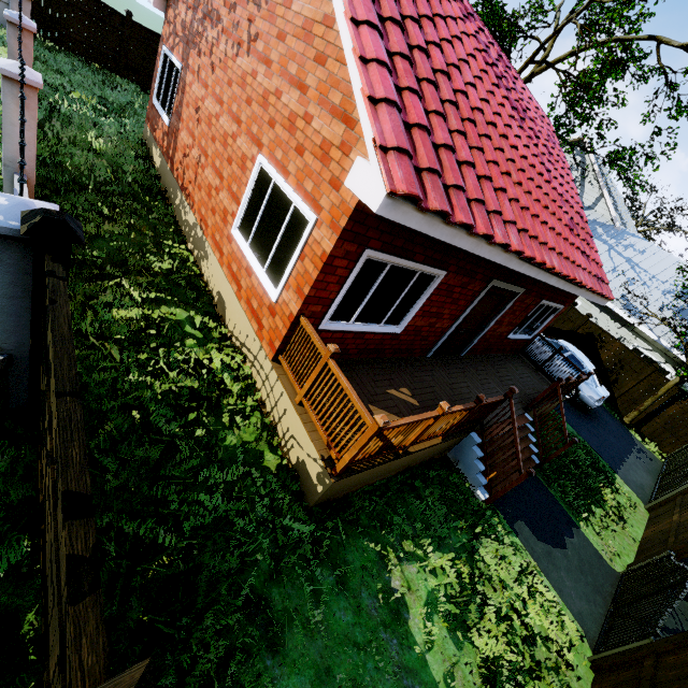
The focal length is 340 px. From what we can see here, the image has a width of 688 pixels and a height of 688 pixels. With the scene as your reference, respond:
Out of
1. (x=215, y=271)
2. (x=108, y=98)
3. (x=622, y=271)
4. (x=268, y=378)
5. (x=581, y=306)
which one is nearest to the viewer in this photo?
(x=268, y=378)

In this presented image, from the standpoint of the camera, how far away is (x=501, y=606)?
500 cm

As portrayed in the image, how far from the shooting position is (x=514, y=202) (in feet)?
18.6

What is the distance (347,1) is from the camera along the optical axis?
3.57 m

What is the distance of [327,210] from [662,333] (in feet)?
61.4

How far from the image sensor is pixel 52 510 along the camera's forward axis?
1.73 meters

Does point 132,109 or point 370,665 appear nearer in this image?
point 370,665

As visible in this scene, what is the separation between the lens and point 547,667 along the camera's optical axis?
185 inches

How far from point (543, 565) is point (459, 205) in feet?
20.5

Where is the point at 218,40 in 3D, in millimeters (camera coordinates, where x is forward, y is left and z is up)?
(6582, 2396, 5811)

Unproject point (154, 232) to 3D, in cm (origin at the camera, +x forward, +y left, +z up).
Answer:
(736, 406, 238)

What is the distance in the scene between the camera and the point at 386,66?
3578 millimetres

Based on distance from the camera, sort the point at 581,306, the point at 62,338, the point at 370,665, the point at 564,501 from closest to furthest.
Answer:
the point at 62,338
the point at 370,665
the point at 564,501
the point at 581,306

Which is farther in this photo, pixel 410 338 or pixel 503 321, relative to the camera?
pixel 503 321

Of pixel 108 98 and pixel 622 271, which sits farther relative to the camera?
pixel 622 271

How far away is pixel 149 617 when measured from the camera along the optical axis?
3.00m

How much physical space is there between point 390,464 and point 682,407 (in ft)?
52.8

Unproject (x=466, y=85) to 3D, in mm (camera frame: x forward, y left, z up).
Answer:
(5668, -2010, 4260)

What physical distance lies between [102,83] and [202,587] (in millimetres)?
17102

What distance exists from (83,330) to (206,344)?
1675 mm

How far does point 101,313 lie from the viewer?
5090mm

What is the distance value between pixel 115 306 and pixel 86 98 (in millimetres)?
10249

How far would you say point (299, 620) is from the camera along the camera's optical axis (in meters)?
3.54
